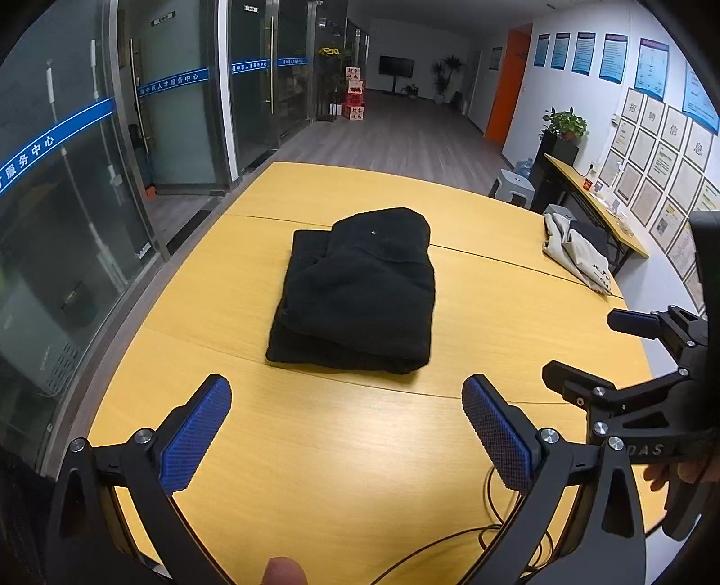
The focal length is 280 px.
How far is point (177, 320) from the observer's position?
514mm

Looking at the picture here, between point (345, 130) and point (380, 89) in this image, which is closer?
point (345, 130)

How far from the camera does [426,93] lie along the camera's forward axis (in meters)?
6.372

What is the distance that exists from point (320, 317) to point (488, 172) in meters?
4.216

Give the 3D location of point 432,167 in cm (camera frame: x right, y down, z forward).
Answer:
(110.7, -167.4, 327.6)

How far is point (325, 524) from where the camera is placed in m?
0.300

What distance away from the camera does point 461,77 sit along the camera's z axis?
558.9 centimetres

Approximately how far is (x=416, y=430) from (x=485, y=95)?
24.213 feet

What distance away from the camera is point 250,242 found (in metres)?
0.692

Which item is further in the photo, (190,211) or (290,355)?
(190,211)

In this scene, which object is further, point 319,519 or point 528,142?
point 528,142

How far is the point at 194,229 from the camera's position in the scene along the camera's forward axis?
6.619 feet

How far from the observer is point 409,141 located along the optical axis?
395.6cm

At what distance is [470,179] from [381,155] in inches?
48.83

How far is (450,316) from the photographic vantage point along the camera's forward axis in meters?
0.580

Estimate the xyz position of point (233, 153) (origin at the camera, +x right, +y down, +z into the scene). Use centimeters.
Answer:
(-111.3, -135.9, 225.7)

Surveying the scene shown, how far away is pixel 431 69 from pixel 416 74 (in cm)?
50.5

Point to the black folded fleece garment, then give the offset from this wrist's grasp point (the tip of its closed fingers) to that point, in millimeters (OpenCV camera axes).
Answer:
(360, 293), offset (19, -37, 325)
